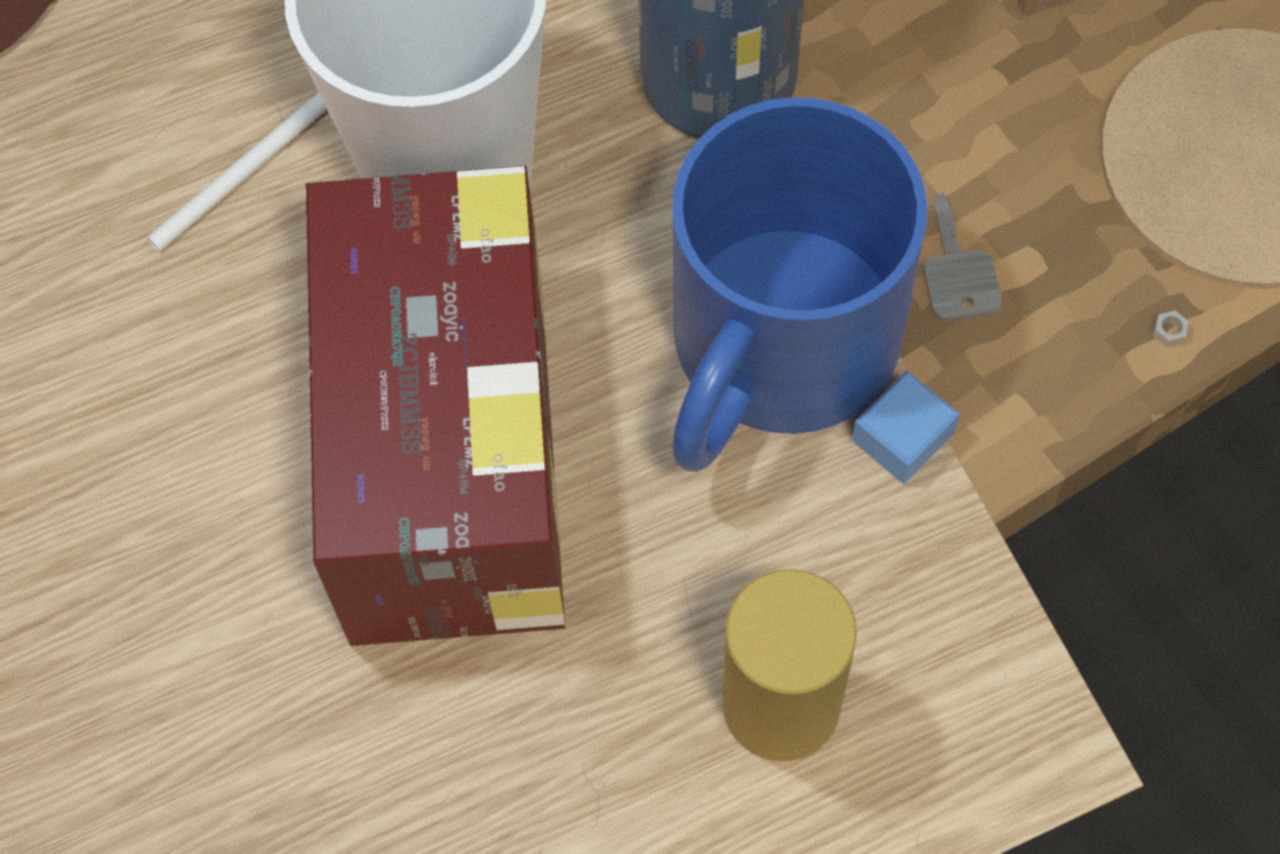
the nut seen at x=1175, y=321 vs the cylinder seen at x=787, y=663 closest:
the cylinder
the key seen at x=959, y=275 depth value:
71.6 cm
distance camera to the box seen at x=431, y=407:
62.1 cm
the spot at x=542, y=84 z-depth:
75.1 cm
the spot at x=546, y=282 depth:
72.0 cm
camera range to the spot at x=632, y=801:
64.9 cm
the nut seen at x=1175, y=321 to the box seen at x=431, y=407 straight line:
24.8 cm
